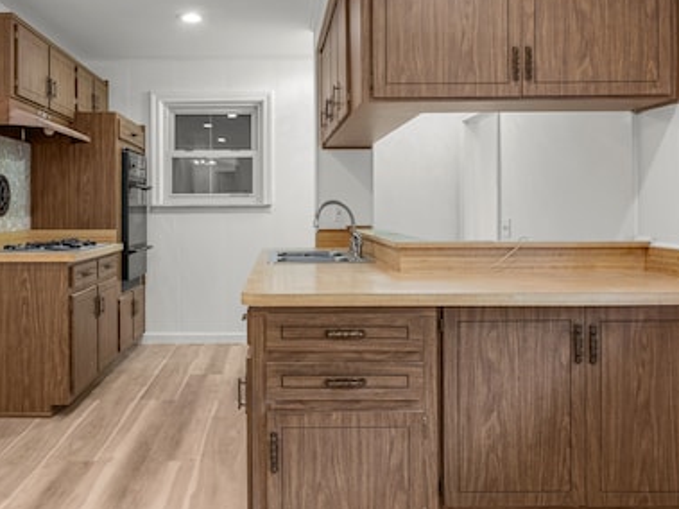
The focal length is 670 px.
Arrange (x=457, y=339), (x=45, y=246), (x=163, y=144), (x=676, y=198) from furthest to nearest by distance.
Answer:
1. (x=163, y=144)
2. (x=45, y=246)
3. (x=676, y=198)
4. (x=457, y=339)

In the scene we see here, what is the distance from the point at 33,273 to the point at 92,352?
74 cm

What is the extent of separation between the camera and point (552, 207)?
2959 millimetres

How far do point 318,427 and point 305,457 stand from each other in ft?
0.34

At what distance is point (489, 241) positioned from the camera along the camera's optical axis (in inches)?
116

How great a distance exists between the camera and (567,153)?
2.98 metres

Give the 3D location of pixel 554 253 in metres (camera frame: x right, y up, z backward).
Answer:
(0.88, 0.01, -2.88)

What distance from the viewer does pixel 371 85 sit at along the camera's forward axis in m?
2.60

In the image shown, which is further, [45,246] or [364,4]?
[45,246]

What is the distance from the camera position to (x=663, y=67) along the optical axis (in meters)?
2.68

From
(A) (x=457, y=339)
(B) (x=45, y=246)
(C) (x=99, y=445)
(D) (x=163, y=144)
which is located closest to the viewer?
(A) (x=457, y=339)

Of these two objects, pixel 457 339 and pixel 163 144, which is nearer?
pixel 457 339

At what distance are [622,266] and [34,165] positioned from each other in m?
3.81

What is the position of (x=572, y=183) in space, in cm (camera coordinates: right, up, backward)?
(99, 31, -297)

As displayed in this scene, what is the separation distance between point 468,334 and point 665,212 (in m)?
1.10

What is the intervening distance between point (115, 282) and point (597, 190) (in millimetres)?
3195

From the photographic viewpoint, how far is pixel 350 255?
375 cm

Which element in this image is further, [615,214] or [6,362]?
[6,362]

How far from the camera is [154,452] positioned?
10.4ft

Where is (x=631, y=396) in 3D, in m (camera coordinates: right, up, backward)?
(0.95, -0.46, -2.34)

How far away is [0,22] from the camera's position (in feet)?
11.3

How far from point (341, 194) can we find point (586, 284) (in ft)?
7.52

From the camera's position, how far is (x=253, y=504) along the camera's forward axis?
2246mm
